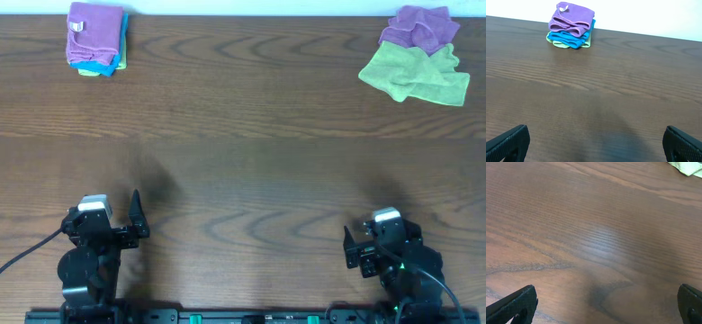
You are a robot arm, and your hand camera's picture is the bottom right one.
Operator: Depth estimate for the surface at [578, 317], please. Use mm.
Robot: About 164 millimeters from the camera.
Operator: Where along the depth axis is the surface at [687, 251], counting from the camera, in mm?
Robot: 219 millimeters or so.
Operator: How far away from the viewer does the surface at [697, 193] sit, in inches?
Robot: Roughly 11.5 inches from the viewpoint.
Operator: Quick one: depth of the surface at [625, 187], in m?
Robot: That's 0.275 meters.
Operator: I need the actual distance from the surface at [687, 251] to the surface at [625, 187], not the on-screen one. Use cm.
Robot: 15.8 centimeters
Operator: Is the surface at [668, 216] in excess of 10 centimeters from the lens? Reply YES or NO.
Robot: YES.
